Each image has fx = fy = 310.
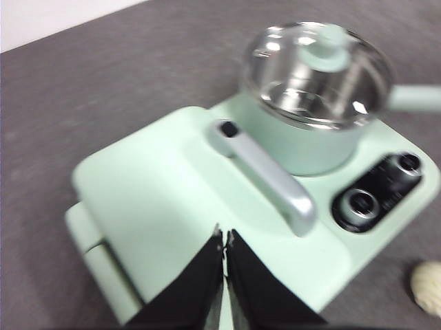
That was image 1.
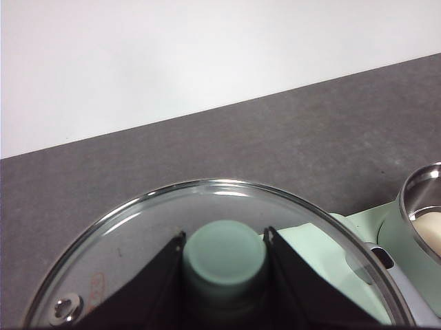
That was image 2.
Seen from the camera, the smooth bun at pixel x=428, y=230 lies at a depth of 33 centimetres.
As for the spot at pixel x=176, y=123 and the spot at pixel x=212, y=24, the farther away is the spot at pixel x=176, y=123.
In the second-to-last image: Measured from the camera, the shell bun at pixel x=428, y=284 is 32 centimetres away.
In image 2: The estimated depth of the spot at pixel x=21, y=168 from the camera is 60 centimetres.
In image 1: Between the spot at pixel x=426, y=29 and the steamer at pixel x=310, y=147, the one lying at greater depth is the spot at pixel x=426, y=29.
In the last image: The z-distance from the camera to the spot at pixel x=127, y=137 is 65 centimetres.
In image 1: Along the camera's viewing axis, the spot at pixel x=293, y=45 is 36 centimetres out.
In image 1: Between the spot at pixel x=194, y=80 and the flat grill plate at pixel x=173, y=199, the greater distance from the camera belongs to the spot at pixel x=194, y=80.
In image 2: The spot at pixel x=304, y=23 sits 64 centimetres from the camera.
